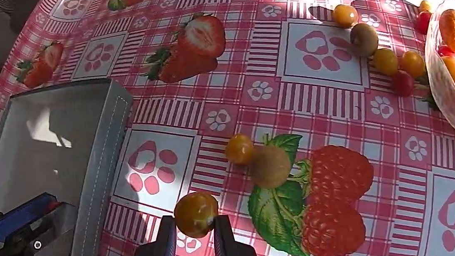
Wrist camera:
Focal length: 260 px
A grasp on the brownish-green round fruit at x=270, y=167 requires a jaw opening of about 2.6 centimeters.
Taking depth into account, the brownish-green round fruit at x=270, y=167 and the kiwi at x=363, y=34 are 13.0 centimeters apart.
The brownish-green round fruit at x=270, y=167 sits 15.3 centimeters from the camera.
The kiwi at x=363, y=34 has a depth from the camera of 14.9 centimeters.
